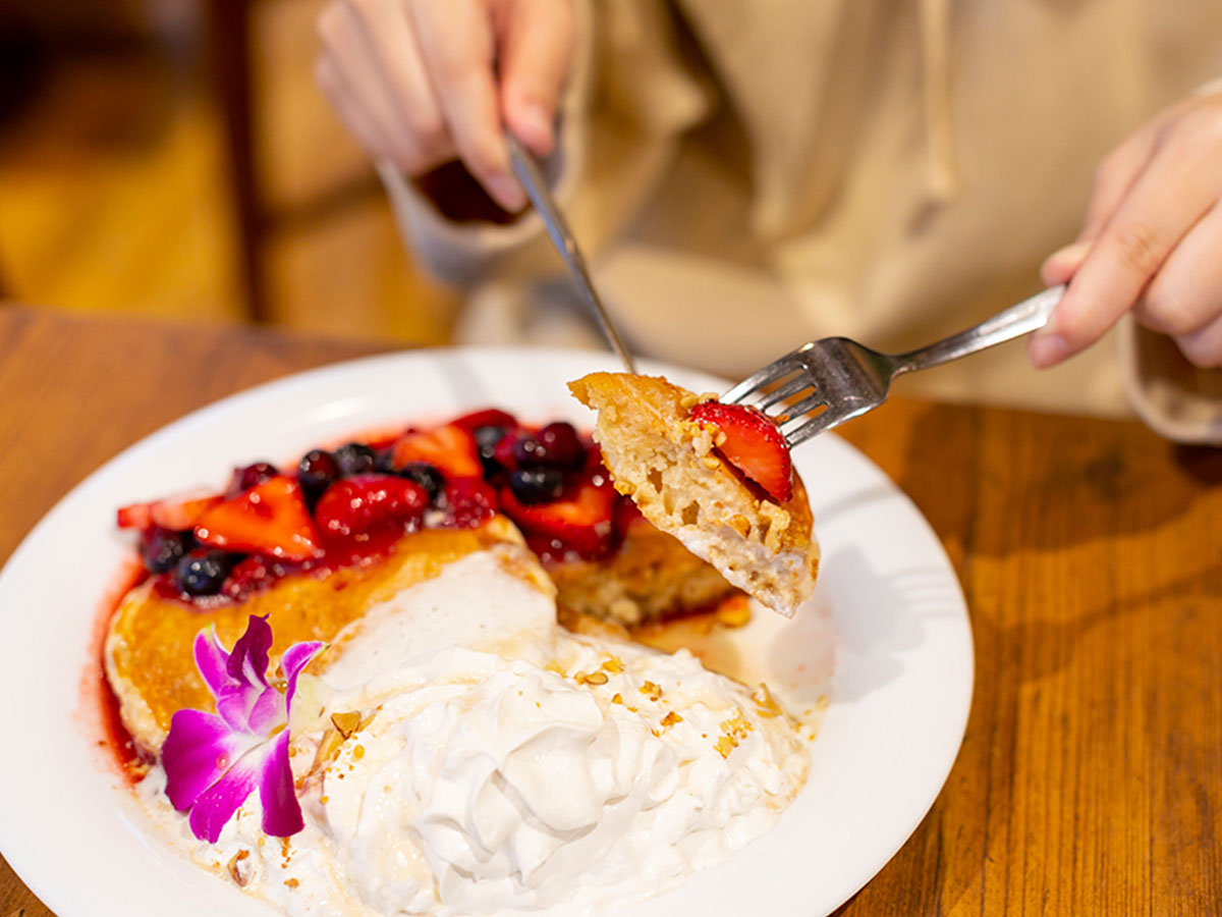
* **the silver fork at <866, 371> depth:** 0.437 m.
* **the purple orchid flower at <237, 738>–the mixed berry topping at <383, 503> distance:** 0.083 m.
* **the purple orchid flower at <237, 738> max extent:** 0.056 m.
* **the mixed berry topping at <383, 503> range from camera:** 0.463 m.
